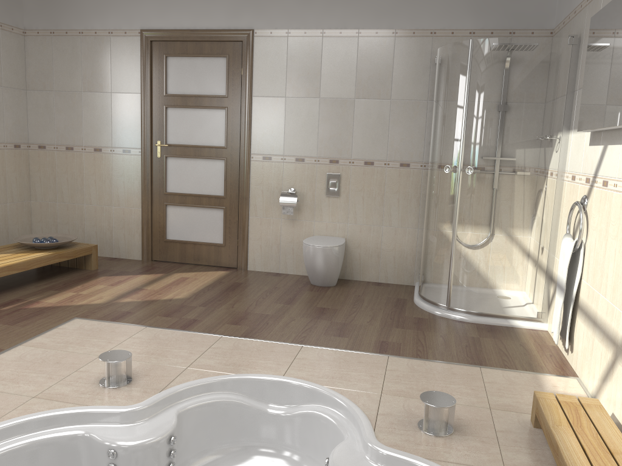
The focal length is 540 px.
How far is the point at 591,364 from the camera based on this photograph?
8.80ft

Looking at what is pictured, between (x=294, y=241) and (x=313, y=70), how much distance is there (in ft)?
4.90

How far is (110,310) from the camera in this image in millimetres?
3639

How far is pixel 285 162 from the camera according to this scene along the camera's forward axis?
4.77 metres

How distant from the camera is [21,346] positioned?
2958 mm

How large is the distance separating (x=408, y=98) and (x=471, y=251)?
1.49m

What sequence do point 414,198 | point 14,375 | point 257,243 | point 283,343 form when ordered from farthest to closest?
point 257,243
point 414,198
point 283,343
point 14,375

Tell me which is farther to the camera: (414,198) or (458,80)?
(414,198)

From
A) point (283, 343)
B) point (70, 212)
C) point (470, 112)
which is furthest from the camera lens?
point (70, 212)

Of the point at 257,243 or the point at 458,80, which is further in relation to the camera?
the point at 257,243

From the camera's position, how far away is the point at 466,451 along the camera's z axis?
6.93 feet

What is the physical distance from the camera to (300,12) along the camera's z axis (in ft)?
14.9

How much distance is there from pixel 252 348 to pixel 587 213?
78.8 inches

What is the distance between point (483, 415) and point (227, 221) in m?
3.13

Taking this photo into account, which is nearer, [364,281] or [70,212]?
[364,281]

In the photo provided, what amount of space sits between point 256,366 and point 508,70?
95.7 inches

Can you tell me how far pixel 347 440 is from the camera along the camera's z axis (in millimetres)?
2248

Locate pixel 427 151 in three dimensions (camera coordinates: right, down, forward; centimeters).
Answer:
(98, -68, 449)

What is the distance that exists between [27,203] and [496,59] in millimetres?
4485

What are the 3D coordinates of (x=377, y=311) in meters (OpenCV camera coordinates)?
(0.48, 0.57, 3.89)

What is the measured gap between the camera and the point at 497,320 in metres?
3.70

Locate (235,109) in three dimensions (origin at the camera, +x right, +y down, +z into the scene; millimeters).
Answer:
(-669, -1102, 4803)

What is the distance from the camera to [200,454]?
2554 millimetres
